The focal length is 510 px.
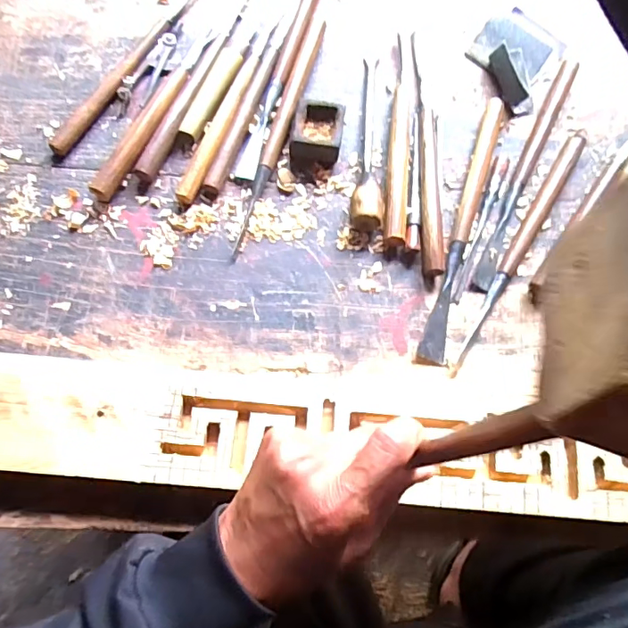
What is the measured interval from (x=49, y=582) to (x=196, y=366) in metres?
0.628

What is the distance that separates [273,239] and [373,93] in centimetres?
18.1

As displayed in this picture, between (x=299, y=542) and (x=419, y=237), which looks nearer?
(x=299, y=542)

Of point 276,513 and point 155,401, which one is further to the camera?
point 155,401

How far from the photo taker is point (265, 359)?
42.0 centimetres

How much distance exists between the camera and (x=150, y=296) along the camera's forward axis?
1.406 ft

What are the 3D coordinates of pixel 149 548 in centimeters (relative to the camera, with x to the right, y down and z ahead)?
(-10.6, 15.2, 33.1)

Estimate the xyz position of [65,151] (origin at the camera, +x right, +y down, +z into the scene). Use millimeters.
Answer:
(-222, -146, 458)

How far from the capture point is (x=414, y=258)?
0.450 meters

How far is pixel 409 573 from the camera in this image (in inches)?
31.77

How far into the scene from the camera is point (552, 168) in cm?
47.8

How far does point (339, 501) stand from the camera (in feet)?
0.855

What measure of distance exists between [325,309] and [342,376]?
60mm

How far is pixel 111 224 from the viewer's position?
447 mm

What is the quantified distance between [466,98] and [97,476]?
46.9 centimetres

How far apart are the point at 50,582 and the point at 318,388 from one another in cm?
68.1

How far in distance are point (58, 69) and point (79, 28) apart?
0.166 ft

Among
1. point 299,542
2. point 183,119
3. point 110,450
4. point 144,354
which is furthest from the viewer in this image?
point 183,119

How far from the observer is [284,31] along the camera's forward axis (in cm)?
50.6

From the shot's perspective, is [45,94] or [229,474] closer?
[229,474]

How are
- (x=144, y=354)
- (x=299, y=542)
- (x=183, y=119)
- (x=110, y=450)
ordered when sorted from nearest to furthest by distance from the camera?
(x=299, y=542) → (x=110, y=450) → (x=144, y=354) → (x=183, y=119)

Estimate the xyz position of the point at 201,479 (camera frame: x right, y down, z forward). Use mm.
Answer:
(-80, 117, 363)

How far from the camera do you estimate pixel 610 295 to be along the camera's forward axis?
139 millimetres
